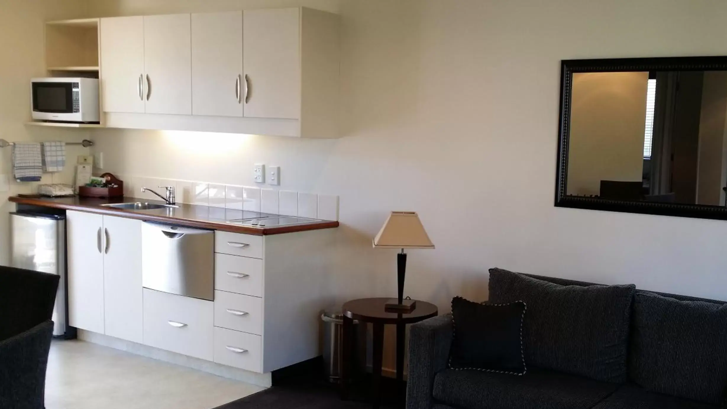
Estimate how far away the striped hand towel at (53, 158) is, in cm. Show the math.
Edge pixels: (53, 141), (53, 172)
Physical size ≈ 22.3 cm
Size in pixels = 172 - 141 = 31 px
Focal length ≈ 770 px
Depth = focal length × physical size / size in pixels = 770 × 22.3 / 31 = 553.9 cm
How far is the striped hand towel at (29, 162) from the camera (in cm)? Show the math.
Edge pixels: (27, 142), (27, 181)
Physical size ≈ 27.5 cm
Size in pixels = 181 - 142 = 39 px
Depth = focal length × physical size / size in pixels = 770 × 27.5 / 39 = 542.9 cm
